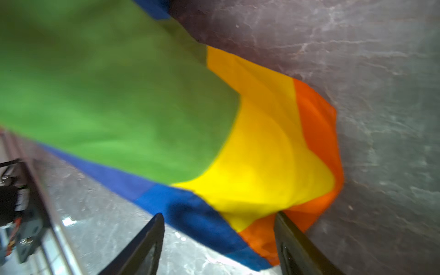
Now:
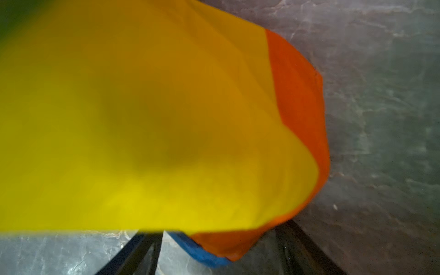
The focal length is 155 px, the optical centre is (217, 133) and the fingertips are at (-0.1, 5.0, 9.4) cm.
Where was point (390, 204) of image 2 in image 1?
[397, 206]
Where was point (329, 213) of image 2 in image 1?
[345, 212]
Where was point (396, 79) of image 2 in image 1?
[397, 107]
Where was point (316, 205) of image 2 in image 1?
[335, 206]
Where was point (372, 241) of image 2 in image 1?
[383, 236]
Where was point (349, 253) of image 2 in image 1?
[364, 245]
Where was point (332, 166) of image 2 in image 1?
[346, 175]
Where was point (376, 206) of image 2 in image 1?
[385, 207]
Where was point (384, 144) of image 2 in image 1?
[390, 158]
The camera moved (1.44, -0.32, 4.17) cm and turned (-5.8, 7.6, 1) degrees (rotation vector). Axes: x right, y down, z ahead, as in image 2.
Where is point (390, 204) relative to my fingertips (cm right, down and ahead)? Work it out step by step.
Match in image 1: (397, 206)
Lens distortion: small
Without the rotation = (397, 206) rotated by (5.8, -7.6, -1) degrees = (351, 178)
Shift in x = 351 - 390 = -39 px
Pixels from centre = 351 - 217 = 134 px
Depth = (focal length × move right - pixels from centre × move ahead) / shift = (155 × 1.44 - 134 × 4.17) / (-39) = (223.2 - 558.78) / (-39) = -335.58 / (-39) = 8.6 cm
Right of the camera ≈ 9.7 cm
Down from the camera ≈ 3.7 cm
From the fingertips = (right, down, depth) - fingertips = (9.7, 3.7, 8.6) - (-0.1, 5.0, 9.4) = (9.8, -1.3, -0.8) cm
Would closing now pinch that exact spot? no
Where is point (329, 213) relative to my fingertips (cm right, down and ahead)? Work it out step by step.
Match in image 1: (345, 212)
Lens distortion: small
Without the rotation = (345, 212) rotated by (5.8, -7.6, -1) degrees = (310, 185)
Shift in y = 185 - 213 = -28 px
Pixels from centre = 185 - 133 = 52 px
Depth = (focal length × move down - pixels from centre × move ahead) / shift = (155 × (-0.32) - 52 × 4.17) / (-28) = (-49.6 - 216.84) / (-28) = -266.44 / (-28) = 9.5 cm
Right of the camera ≈ 6.9 cm
Down from the camera ≈ 4.6 cm
From the fingertips = (right, down, depth) - fingertips = (6.9, 4.6, 9.5) - (-0.1, 5.0, 9.4) = (7.0, -0.4, 0.1) cm
Would closing now pinch that exact spot? no
